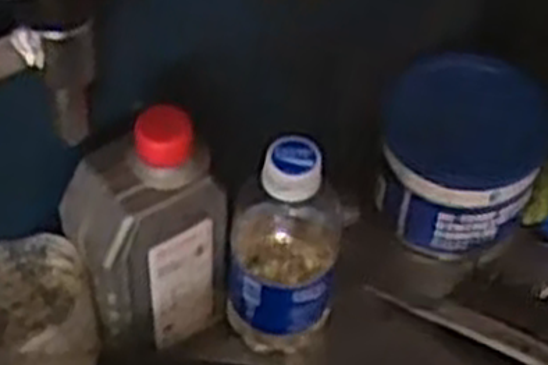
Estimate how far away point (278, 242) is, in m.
0.616
